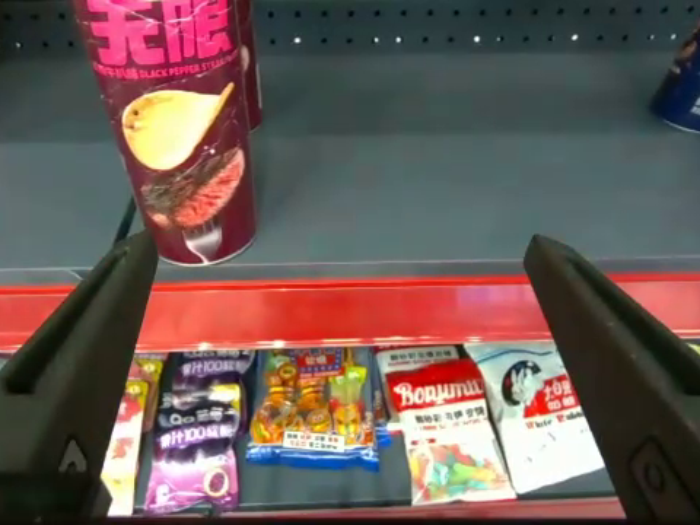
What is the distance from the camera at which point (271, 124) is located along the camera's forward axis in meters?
0.374

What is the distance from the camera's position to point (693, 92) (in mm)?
378

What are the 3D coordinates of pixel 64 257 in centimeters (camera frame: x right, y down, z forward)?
(-16.4, -0.3, 26.2)

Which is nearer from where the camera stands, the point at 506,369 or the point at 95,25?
the point at 95,25

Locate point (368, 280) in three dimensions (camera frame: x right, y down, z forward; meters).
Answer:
(0.009, 0.010, 0.263)

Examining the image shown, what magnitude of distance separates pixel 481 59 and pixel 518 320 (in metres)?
0.305

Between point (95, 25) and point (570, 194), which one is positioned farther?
point (570, 194)

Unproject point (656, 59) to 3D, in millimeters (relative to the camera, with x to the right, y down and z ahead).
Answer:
(297, -198, 494)

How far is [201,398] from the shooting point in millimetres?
617

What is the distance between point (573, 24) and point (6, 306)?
0.530 meters

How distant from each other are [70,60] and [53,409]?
0.475m

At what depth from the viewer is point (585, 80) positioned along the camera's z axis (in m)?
0.450

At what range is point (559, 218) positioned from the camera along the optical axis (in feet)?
1.008

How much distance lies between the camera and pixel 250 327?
26.2cm

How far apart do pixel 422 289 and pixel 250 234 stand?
10.1cm

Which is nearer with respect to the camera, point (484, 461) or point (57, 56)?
point (57, 56)

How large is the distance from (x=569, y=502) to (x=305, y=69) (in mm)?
582

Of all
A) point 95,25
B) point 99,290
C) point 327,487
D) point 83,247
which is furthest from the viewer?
point 327,487

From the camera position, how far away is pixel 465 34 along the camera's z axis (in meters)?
0.473

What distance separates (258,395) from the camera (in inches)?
24.04

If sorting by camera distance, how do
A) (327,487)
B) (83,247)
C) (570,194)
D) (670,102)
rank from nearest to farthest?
1. (83,247)
2. (570,194)
3. (670,102)
4. (327,487)

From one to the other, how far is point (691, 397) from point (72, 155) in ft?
1.211

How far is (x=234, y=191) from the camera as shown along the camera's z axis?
241 mm
